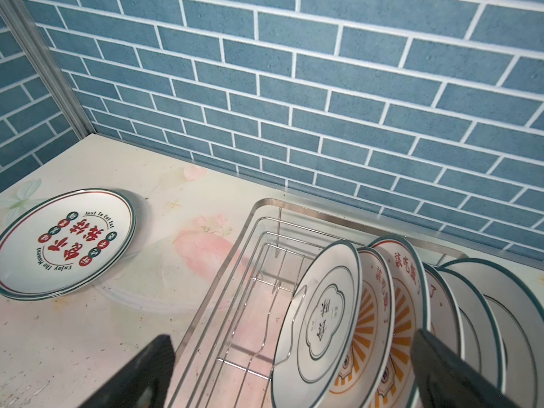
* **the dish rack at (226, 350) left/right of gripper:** left
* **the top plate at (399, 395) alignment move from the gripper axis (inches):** 3 to the right; 5 down
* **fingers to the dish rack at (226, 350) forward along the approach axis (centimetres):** 16
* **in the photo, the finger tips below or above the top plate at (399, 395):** above
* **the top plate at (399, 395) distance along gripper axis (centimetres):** 4
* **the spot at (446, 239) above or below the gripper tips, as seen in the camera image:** above
